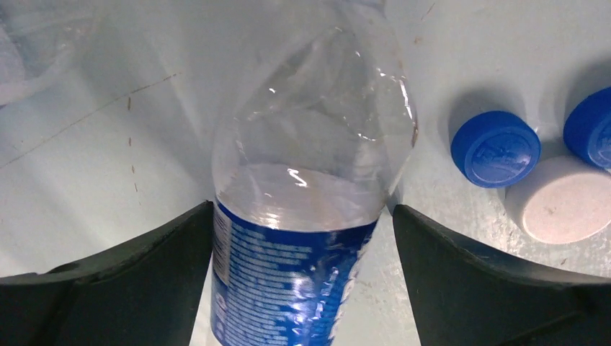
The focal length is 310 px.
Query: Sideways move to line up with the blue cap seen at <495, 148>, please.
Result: right by 3.0 inches
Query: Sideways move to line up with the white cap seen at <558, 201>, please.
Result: right by 4.2 inches
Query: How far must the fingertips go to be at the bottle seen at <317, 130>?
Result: 1.8 inches
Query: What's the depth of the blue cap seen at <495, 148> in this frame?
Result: 4.7 inches
